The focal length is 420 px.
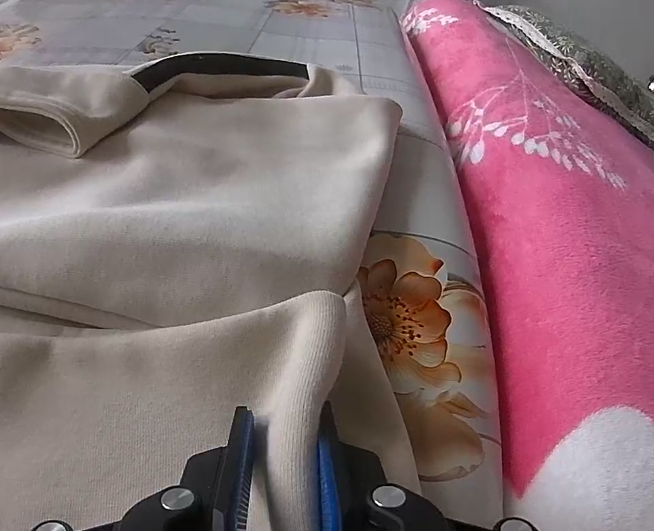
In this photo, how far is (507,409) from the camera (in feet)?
0.548

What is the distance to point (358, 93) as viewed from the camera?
26.7cm

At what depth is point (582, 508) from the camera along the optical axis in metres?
0.122

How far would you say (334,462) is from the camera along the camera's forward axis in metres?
0.085

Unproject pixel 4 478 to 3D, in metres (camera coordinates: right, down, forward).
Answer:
(-0.099, 0.064, 0.089)

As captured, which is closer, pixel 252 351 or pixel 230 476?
pixel 230 476

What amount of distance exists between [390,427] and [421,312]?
6.1cm

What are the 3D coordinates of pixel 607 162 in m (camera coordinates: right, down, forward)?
(0.276, -0.108, 0.337)

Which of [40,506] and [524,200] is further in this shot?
[524,200]

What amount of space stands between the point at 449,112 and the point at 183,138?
25.4cm

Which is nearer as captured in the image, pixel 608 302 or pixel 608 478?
pixel 608 478

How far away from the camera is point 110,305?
0.426 feet

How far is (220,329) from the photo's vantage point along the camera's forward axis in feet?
0.421

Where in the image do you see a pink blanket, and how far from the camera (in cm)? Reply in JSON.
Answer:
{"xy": [590, 310], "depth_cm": 18.2}

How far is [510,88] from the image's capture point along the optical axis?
364 mm

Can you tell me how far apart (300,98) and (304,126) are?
3.2 centimetres

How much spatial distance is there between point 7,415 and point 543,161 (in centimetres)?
33.9

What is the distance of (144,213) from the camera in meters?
0.144
